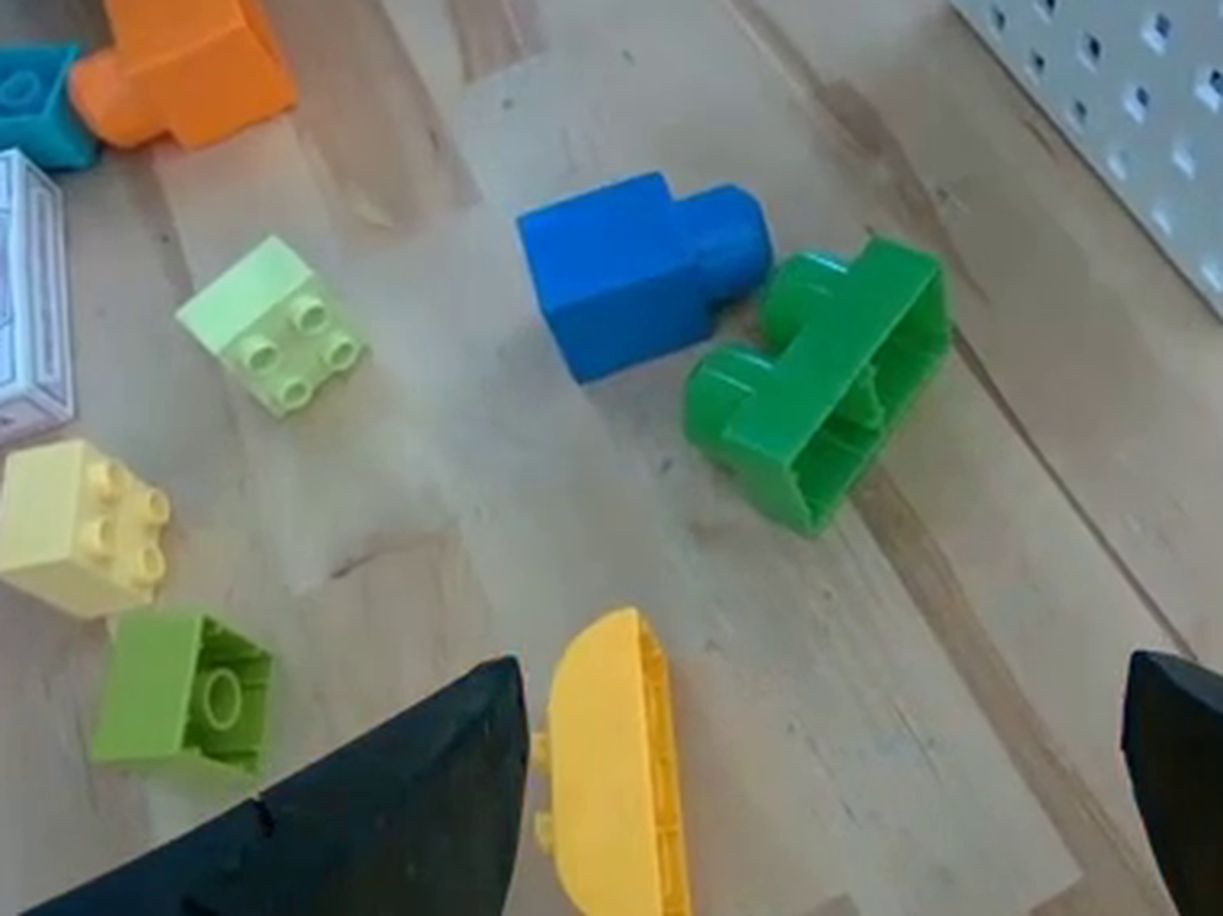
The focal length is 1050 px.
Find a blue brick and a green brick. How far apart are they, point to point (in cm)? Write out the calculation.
Blue brick: at (633, 272), depth ≈ 24.7 cm
Green brick: at (825, 378), depth ≈ 22.7 cm
Difference in the image plane ≈ 5.2 cm
Depth difference = 24.7 - 22.7 = 2.0 cm
Distance = √(difference in the image plane² + depth difference²) = √(5.2² + 2.0²) = 5.6 cm
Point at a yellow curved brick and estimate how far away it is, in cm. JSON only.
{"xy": [614, 773], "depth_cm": 19.8}
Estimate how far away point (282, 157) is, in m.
0.321
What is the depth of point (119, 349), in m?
0.297
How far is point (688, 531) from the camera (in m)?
0.252
